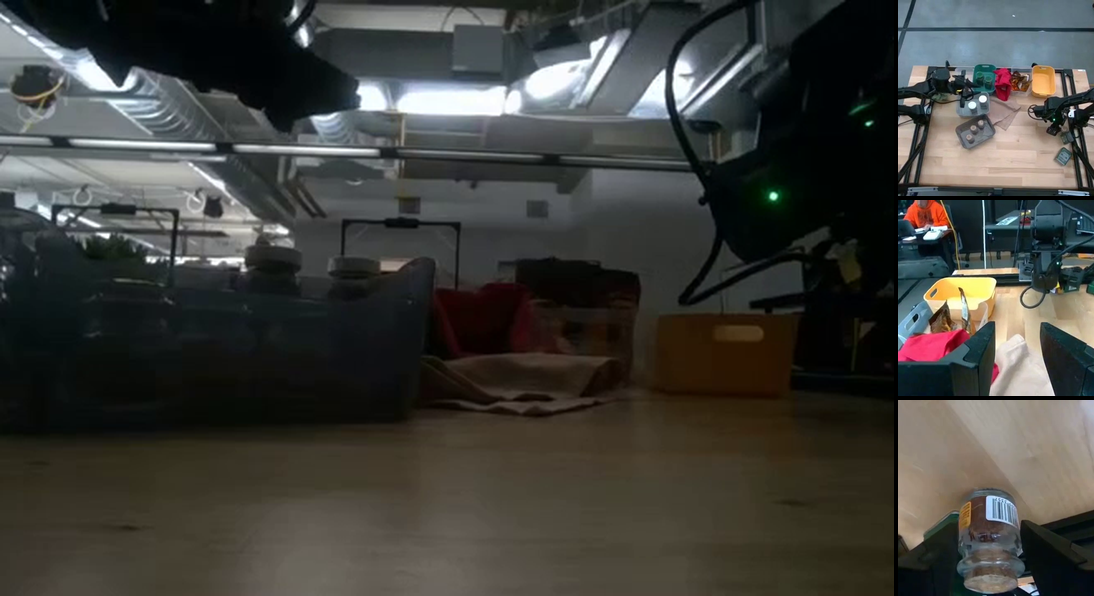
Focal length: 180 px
### Check whether the tan-lidded jar near (989, 537) sits less than 29 mm away from the jaw tips.
yes

